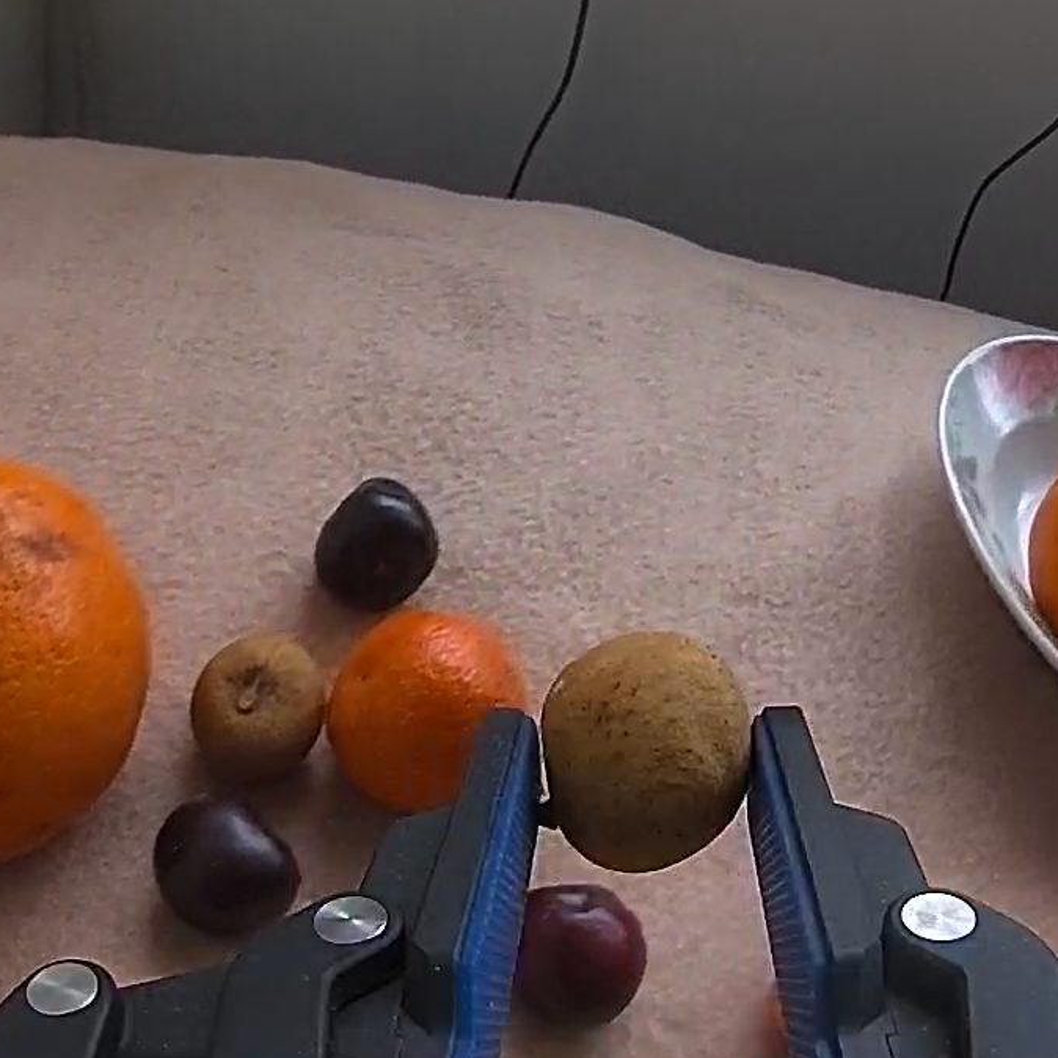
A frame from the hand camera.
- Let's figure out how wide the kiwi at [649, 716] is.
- 2.5 cm.
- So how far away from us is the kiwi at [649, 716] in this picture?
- 11.2 cm.
